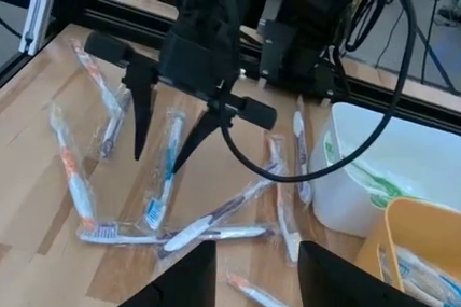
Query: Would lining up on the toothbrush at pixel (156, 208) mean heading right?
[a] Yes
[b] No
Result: b
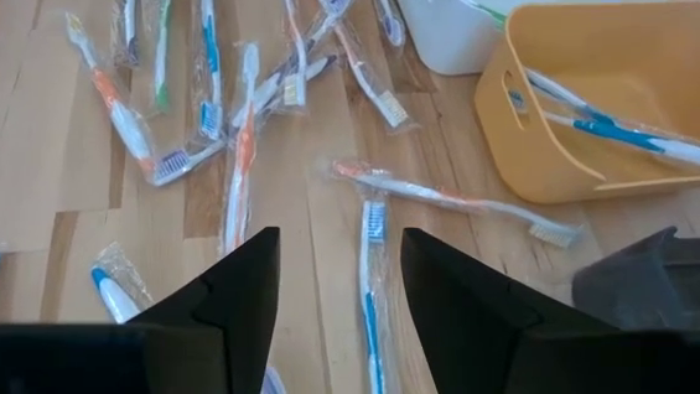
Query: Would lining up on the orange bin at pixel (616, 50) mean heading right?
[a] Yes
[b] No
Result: a
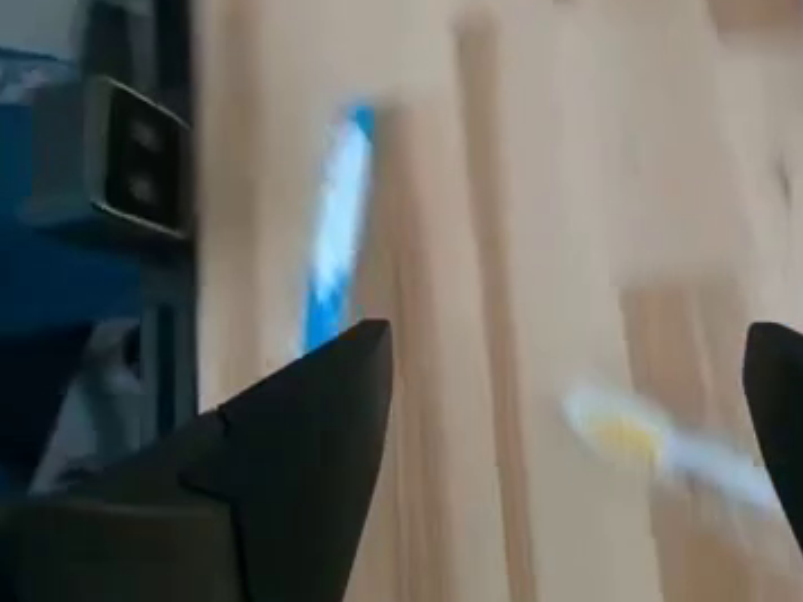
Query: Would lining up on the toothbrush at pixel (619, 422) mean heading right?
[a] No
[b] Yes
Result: b
